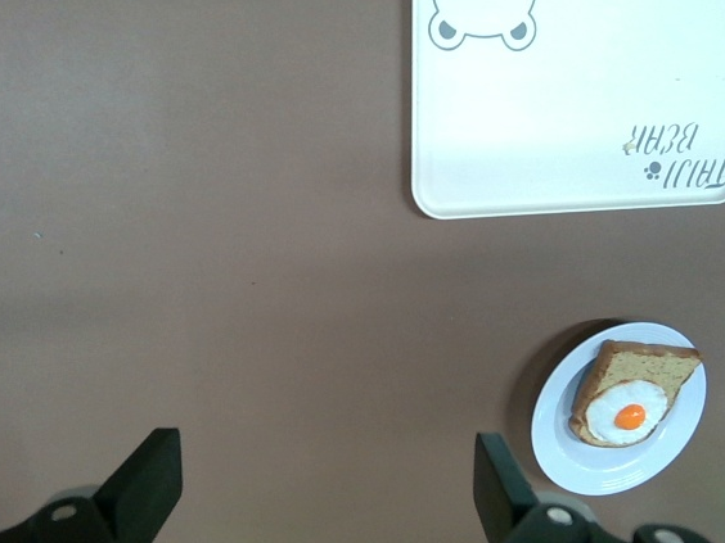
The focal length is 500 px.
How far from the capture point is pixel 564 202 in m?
0.516

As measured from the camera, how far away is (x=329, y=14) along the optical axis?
0.430 m

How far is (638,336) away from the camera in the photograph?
0.539 metres

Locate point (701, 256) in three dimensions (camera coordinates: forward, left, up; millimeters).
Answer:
(568, -388, 18)

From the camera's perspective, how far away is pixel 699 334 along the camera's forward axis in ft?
1.957

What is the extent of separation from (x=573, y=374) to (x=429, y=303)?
0.179 metres

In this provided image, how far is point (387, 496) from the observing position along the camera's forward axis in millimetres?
574

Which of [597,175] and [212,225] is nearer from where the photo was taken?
[212,225]

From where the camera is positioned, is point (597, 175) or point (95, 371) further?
point (597, 175)

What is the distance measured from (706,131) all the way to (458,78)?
0.933 ft

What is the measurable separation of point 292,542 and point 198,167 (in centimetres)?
42.6

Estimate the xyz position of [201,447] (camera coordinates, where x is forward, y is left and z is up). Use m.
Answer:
(0.514, 0.167, -0.183)

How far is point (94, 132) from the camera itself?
41.9 centimetres

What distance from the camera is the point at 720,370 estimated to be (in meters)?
0.618

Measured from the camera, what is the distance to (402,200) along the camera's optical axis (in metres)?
0.485

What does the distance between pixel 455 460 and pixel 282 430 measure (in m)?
0.207

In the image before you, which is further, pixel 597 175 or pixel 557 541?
pixel 597 175

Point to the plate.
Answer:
(562, 451)
